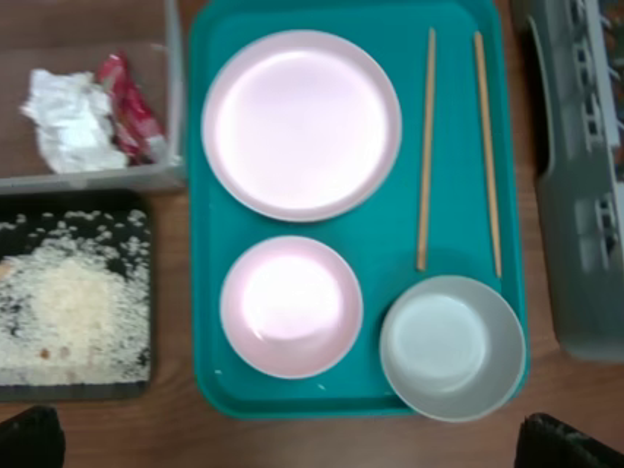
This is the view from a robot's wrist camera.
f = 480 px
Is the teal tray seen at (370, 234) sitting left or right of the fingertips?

right

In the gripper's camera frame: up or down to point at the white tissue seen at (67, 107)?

up

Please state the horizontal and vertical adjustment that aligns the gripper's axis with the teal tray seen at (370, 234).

7.4cm to the right; 10.2cm down

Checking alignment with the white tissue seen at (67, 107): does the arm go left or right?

left

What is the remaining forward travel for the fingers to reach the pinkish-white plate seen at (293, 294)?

31.5cm

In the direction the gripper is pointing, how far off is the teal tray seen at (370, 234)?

35.0cm

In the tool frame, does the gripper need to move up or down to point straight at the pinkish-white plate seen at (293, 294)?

down

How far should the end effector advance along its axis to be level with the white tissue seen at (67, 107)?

37.5cm

